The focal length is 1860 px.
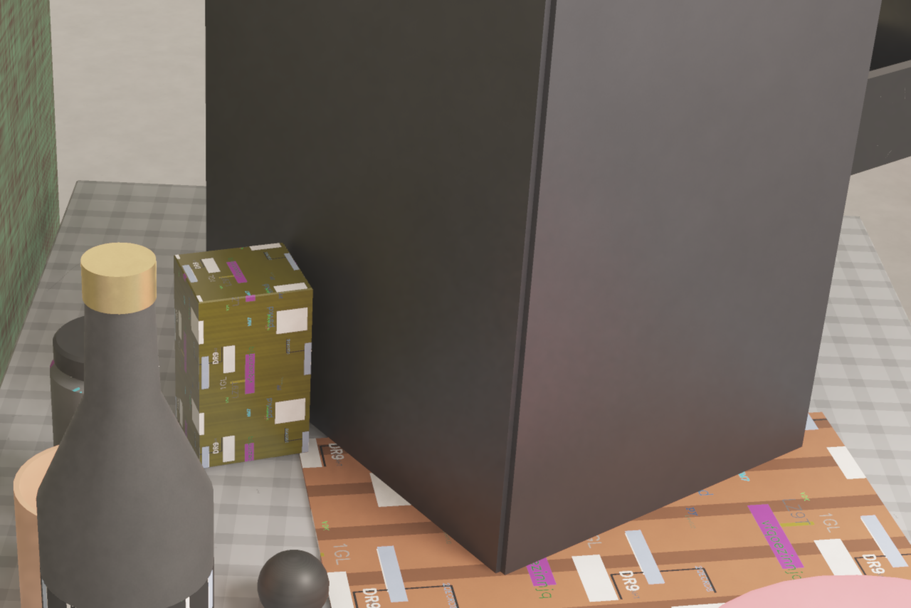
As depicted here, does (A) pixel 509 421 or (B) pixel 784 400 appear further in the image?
(B) pixel 784 400

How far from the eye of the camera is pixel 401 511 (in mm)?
1127

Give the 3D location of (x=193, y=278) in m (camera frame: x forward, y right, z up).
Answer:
(1.122, -0.158, 0.015)

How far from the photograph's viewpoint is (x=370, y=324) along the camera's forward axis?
111.8cm

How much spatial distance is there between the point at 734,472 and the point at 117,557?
20.19 inches

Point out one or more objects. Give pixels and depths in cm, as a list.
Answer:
- box [243,353]: 112.4 cm

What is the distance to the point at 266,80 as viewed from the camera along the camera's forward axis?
44.95 inches

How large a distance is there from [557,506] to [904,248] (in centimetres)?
204.9

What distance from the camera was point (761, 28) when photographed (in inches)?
39.95

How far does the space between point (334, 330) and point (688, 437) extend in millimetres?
227

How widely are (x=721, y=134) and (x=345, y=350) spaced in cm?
27.4

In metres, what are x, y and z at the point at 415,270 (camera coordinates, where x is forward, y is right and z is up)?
(1.064, -0.023, 0.019)

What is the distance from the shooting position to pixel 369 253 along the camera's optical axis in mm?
1099

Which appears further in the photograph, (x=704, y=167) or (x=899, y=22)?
(x=899, y=22)

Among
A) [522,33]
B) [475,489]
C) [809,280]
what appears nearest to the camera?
[522,33]

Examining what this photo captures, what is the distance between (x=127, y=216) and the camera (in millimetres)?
1459

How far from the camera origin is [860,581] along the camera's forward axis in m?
1.06

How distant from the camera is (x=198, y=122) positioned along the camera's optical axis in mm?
3279
